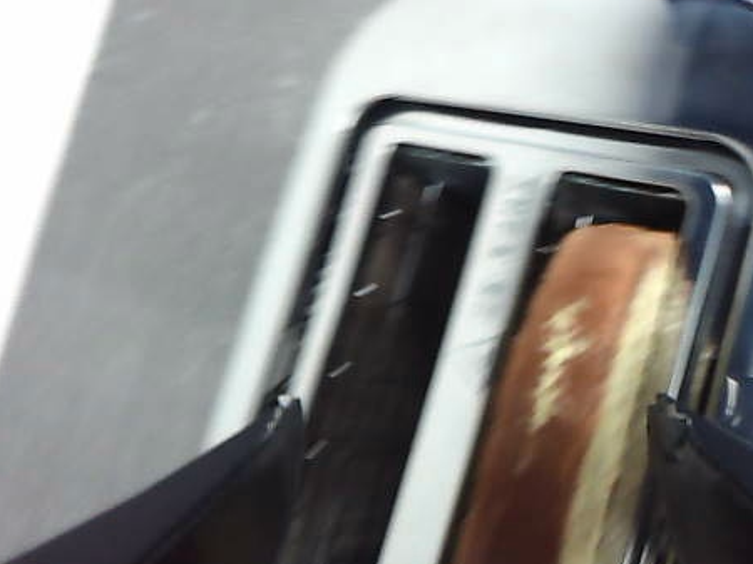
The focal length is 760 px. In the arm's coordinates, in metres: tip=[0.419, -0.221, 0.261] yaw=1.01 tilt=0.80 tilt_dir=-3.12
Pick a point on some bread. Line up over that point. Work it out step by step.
Bread: pixel (583, 402)
Where the gripper would land: (544, 432)
Gap right in the picture ≈ 0.008 m
Gap up in the picture ≈ 0.006 m
Picture right, in the arm's axes = (cos(yaw), sin(yaw)) = (cos(1.01), sin(1.01)) = (0.532, 0.847)
Picture up, in the arm's axes = (-sin(yaw), cos(yaw)) = (-0.847, 0.532)
Move = gap right · picture right + gap up · picture up = 0.008 · (0.532, 0.847) + 0.006 · (-0.847, 0.532) = (-0.001, 0.010) m
Target = tip + move = (0.419, -0.221) + (-0.001, 0.010) = (0.418, -0.211) m
Length of the move = √((-0.001)² + 0.010²) = 0.010 m
Already lined up (within 0.02 m)? 0.010 < 0.02, so yes
